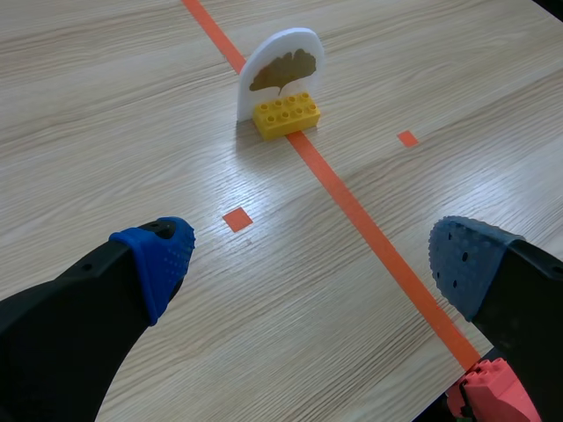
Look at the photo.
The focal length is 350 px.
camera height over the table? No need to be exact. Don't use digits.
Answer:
twenty-eight centimetres
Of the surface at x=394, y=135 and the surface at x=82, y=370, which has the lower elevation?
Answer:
the surface at x=394, y=135
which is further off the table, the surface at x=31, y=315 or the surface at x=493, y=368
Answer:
the surface at x=31, y=315
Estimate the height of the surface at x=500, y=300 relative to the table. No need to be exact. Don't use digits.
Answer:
twenty centimetres
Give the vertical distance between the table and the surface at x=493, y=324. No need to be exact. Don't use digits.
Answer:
twenty centimetres
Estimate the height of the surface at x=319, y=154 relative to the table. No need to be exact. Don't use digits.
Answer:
zero centimetres
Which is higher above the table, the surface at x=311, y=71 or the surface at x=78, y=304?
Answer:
the surface at x=78, y=304
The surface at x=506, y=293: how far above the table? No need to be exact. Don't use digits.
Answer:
twenty-one centimetres
